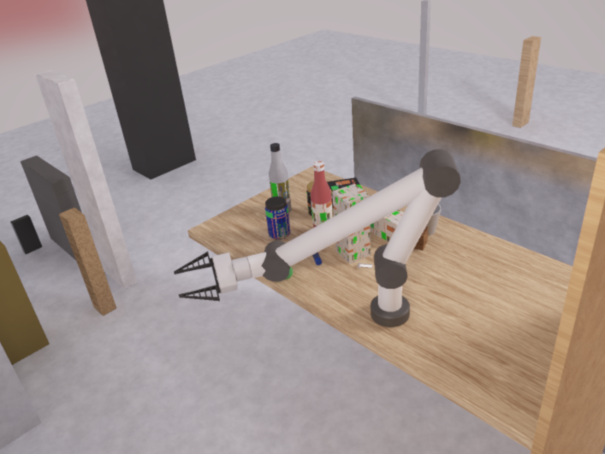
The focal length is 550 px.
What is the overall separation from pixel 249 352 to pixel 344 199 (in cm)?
129.3

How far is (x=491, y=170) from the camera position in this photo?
5.804 feet

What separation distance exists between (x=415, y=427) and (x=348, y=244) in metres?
0.987

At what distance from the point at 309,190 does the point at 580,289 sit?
0.996 m

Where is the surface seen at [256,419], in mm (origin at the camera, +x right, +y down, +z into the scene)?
(-182, 761, 2183)

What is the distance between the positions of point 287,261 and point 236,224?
455 millimetres

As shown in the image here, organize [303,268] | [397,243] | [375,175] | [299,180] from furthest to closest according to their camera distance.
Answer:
[375,175] > [299,180] > [303,268] > [397,243]

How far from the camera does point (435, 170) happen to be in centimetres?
107.2

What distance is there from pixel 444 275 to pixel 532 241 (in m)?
0.504

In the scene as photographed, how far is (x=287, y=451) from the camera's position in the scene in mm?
2049

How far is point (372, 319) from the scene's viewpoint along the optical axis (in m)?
1.317

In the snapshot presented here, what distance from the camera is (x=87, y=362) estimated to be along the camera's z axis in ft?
8.297

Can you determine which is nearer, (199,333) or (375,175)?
(375,175)

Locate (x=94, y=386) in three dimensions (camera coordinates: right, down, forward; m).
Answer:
(-0.900, 0.692, 2.399)

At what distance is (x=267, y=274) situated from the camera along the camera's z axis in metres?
1.351

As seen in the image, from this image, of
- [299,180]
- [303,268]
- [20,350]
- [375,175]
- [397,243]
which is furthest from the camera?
[20,350]

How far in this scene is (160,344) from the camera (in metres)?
2.587

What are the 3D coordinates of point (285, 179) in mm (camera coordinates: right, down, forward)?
(-53, -149, 1708)

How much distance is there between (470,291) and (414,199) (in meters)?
0.374

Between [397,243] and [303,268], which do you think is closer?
[397,243]

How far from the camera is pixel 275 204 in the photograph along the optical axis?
1.592m

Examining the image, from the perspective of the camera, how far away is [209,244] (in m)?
1.667
